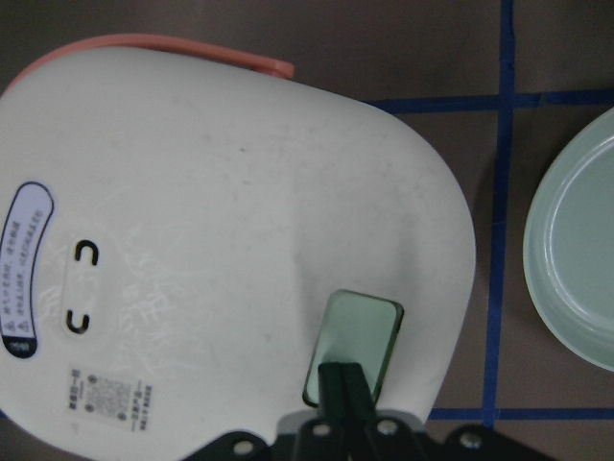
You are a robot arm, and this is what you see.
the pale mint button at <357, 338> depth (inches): 5.8
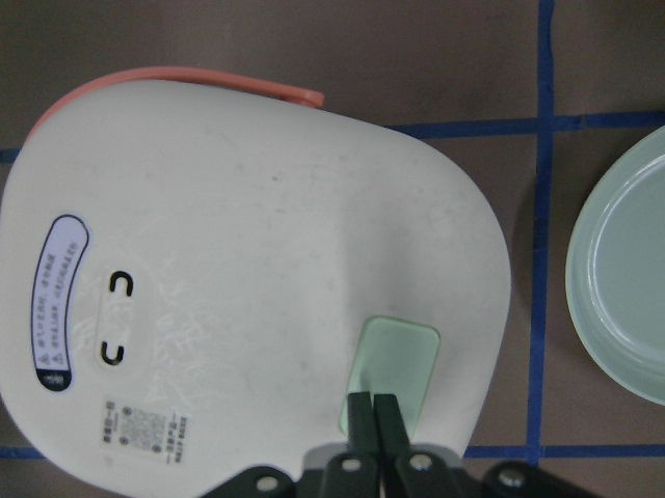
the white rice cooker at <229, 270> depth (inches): 6.1
